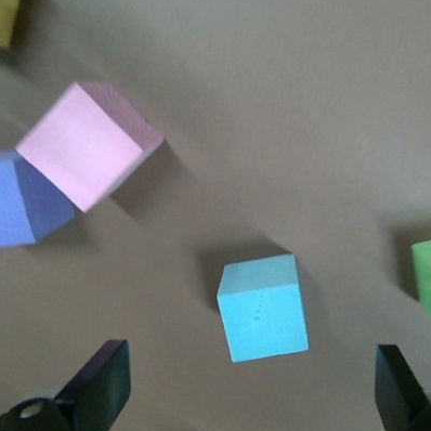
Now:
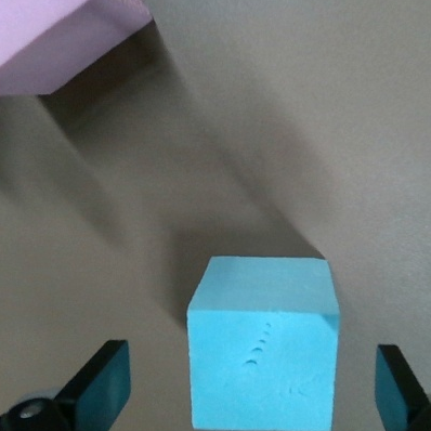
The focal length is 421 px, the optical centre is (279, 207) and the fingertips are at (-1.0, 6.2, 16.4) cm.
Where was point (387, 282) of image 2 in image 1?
[332, 260]
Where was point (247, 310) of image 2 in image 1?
[249, 290]
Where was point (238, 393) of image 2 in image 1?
[253, 337]
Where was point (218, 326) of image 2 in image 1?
[235, 302]
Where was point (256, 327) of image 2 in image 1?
[255, 298]
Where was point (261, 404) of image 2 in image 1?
[267, 341]
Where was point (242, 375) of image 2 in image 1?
[253, 326]
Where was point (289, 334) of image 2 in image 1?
[274, 299]
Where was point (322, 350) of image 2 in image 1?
[294, 304]
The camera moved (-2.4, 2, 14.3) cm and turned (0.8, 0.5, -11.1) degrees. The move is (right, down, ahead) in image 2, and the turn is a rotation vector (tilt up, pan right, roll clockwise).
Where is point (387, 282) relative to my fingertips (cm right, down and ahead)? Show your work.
Match in image 1: (332, 260)
Lens distortion: small
Corrected for the turn = (332, 260) rotated by (-0.8, -0.5, 11.1) degrees = (317, 275)
Disparity in x = 317 - 387 = -70 px
Pixels from centre = 317 - 279 = 38 px
Depth = (focal length * move right - pixels from centre * move ahead) / disparity = (421 * (-2.4) - 38 * 14.3) / (-70) = (-1010.4 - 543.4) / (-70) = -1553.8 / (-70) = 22.2 cm
Right of the camera = (x - centre x) * depth / focal length = (387 - 279) * 22.2 / 421 = 5.7 cm
Down from the camera = (y - centre y) * depth / focal length = (282 - 207) * 22.2 / 421 = 4.0 cm
Offset = (right, down, depth) - fingertips = (5.7, 4.0, 22.2) - (-1.0, 6.2, 16.4) = (6.7, -2.2, 5.8) cm
Between the fingers? no
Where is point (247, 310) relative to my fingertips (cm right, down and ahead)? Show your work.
Match in image 1: (249, 290)
Lens distortion: small, but the shift is too small to rely on once the turn is undone
Estimated depth ≈ 16.8 cm
Right of the camera = (x - centre x) * depth / focal length = (247 - 279) * 16.8 / 421 = -1.3 cm
Down from the camera = (y - centre y) * depth / focal length = (310 - 207) * 16.8 / 421 = 4.1 cm
Offset = (right, down, depth) - fingertips = (-1.3, 4.1, 16.8) - (-1.0, 6.2, 16.4) = (-0.3, -2.1, 0.4) cm
Between the fingers? no
